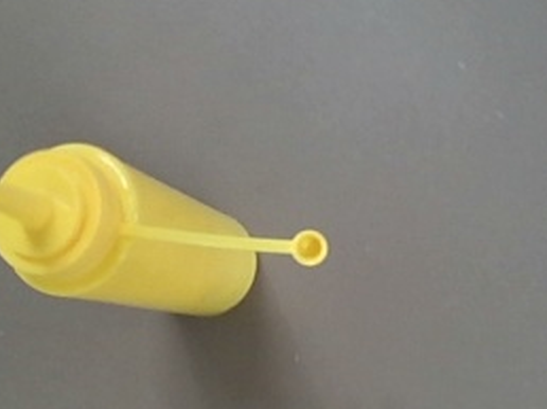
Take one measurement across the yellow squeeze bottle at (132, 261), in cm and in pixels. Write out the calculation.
Actual size ≈ 4.2 cm
Edges: (116, 303), (163, 185)
Size in pixels = √((163 − 116)² + (303 − 185)²) = 127 px
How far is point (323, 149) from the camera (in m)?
0.377
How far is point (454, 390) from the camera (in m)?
0.340
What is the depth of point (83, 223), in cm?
23.6
